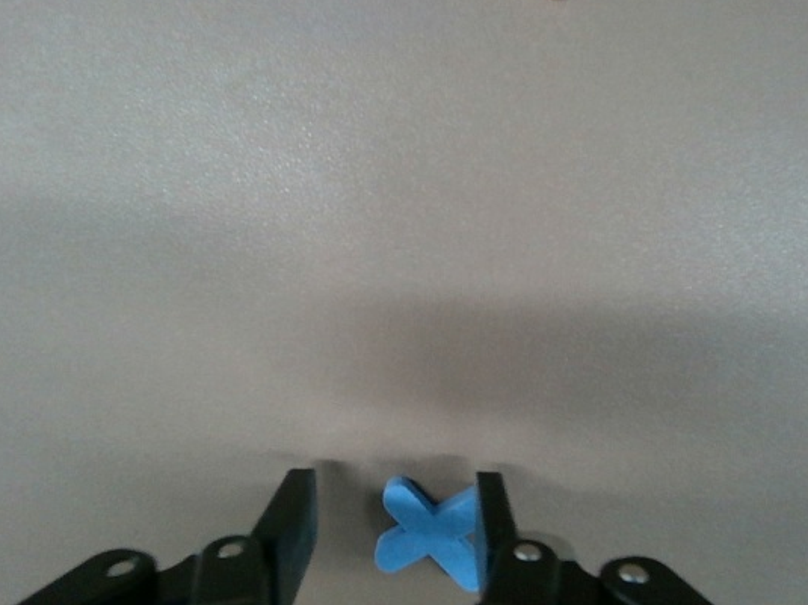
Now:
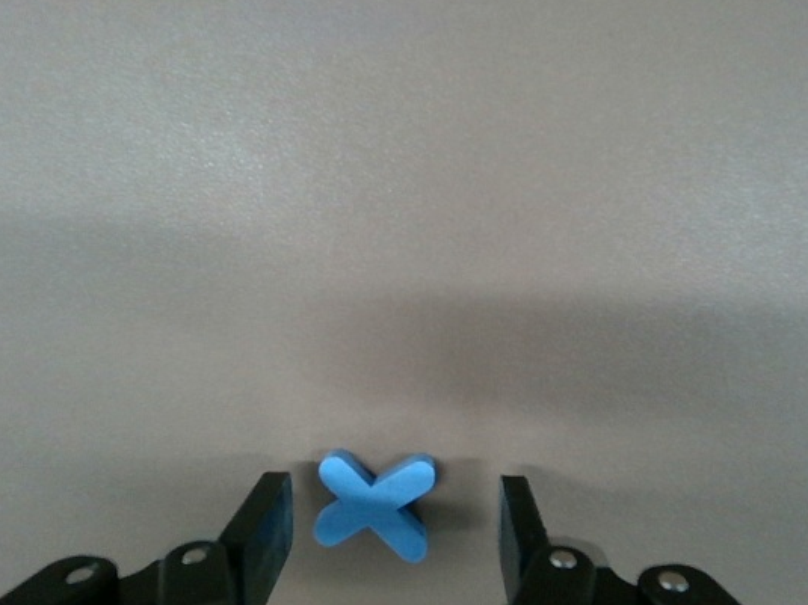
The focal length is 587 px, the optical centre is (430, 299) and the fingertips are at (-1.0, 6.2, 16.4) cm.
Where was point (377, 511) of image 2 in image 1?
[438, 540]
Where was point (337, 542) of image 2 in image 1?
[398, 568]
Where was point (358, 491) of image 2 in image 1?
[421, 519]
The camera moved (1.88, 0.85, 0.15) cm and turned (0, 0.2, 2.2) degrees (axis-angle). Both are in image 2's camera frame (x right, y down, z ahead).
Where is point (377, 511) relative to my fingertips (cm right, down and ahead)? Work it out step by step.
Match in image 1: (438, 540)
Lens distortion: small
Without the rotation = (438, 540) rotated by (0, -0.2, -2.2) degrees = (445, 540)
Disparity in x = 445 - 377 = 68 px
Pixels from centre = 445 - 430 = 15 px
Depth = (focal length * move right - pixels from centre * move ahead) / disparity = (587 * 1.88 - 15 * 0.15) / 68 = (1103.56 - 2.25) / 68 = 1101.31 / 68 = 16.2 cm
Right of the camera = (x - centre x) * depth / focal length = (377 - 430) * 16.2 / 587 = -1.5 cm
Down from the camera = (y - centre y) * depth / focal length = (511 - 299) * 16.2 / 587 = 5.9 cm
Offset = (right, down, depth) - fingertips = (-1.5, 5.9, 16.2) - (-1.0, 6.2, 16.4) = (-0.5, -0.3, -0.2) cm
Between the fingers? yes
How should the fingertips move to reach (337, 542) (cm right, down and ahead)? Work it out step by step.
Match in image 1: (398, 568)
Lens distortion: small
Without the rotation = (398, 568) rotated by (0, -0.2, -2.2) degrees = (406, 569)
Disparity in x = 406 - 337 = 69 px
Pixels from centre = 406 - 430 = -24 px
Depth = (focal length * move right - pixels from centre * move ahead) / disparity = (587 * 1.88 - (-24) * 0.15) / 69 = (1103.56 - (-3.6)) / 69 = 1107.16 / 69 = 16.0 cm
Right of the camera = (x - centre x) * depth / focal length = (337 - 430) * 16.0 / 587 = -2.5 cm
Down from the camera = (y - centre y) * depth / focal length = (542 - 299) * 16.0 / 587 = 6.6 cm
Offset = (right, down, depth) - fingertips = (-2.5, 6.6, 16.0) - (-1.0, 6.2, 16.4) = (-1.5, 0.4, -0.4) cm
Between the fingers? yes
